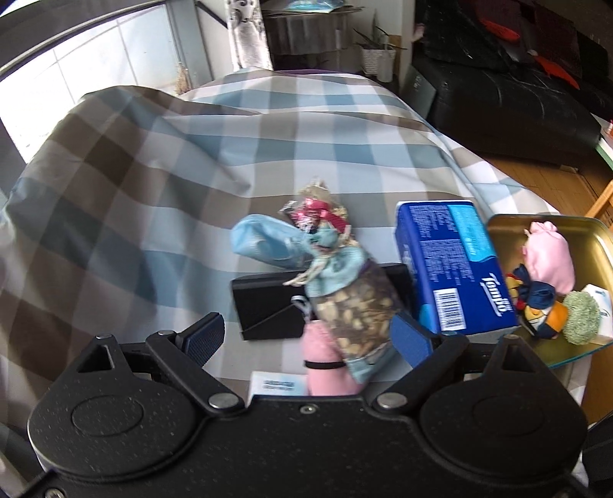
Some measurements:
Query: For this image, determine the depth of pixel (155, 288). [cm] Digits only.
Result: 28.7
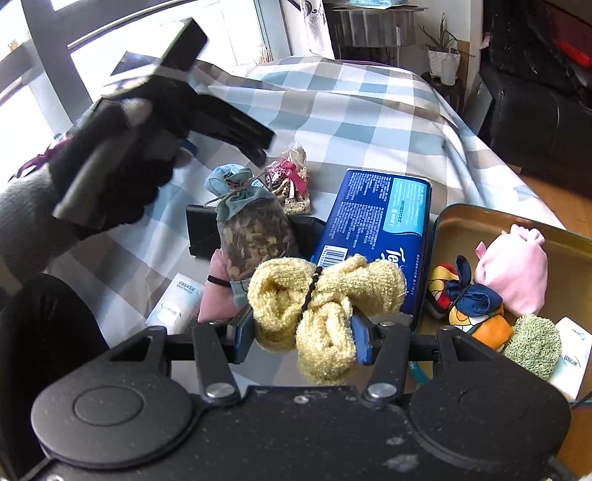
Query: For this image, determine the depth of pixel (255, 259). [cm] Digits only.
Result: 24.1
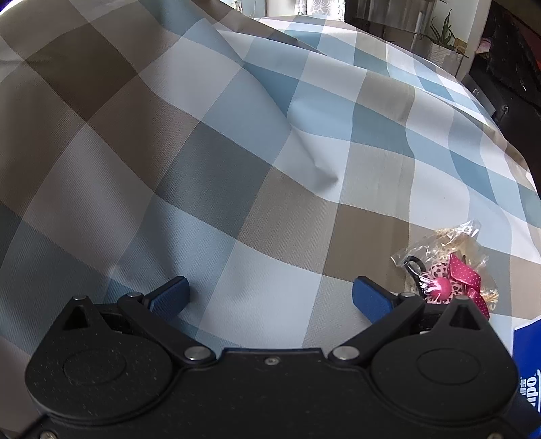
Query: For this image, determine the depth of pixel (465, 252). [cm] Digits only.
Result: 13.2
